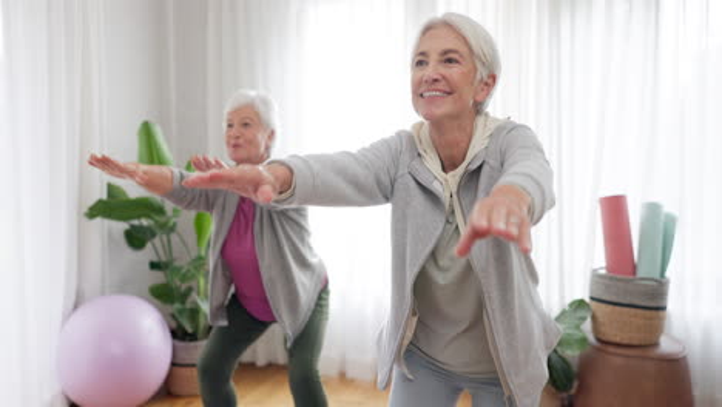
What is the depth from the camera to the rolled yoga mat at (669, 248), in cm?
245.1
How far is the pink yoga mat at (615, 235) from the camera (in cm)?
245.1
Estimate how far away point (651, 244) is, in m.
2.412
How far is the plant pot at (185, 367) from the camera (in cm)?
293.2
